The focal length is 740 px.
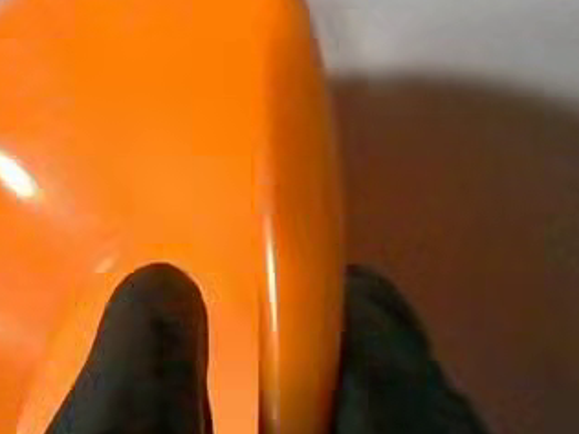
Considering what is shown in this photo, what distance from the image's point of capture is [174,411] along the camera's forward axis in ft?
0.218

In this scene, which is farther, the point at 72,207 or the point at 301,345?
the point at 72,207

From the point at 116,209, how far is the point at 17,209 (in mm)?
32

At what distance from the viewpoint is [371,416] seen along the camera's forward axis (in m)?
0.065

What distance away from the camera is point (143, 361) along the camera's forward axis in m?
0.071

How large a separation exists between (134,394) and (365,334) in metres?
0.023

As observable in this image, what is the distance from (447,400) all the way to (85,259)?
14.4 cm

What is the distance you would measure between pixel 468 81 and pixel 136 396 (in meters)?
0.106

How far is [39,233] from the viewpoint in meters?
0.197

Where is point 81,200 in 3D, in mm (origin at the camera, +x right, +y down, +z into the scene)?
(-55, -4, 191)

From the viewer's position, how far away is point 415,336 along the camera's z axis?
0.075 m

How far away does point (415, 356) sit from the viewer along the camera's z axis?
0.072 m

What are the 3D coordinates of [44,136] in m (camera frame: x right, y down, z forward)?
(-0.064, -0.021, 0.189)

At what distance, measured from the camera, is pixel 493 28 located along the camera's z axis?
0.496ft

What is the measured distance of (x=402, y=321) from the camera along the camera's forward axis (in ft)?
0.250

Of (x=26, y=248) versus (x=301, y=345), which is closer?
(x=301, y=345)

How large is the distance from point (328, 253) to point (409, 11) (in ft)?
0.347

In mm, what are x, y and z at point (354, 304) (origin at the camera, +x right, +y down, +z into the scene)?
(6, 9, 76)

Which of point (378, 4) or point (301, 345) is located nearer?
point (301, 345)

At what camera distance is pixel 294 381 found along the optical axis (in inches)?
2.64
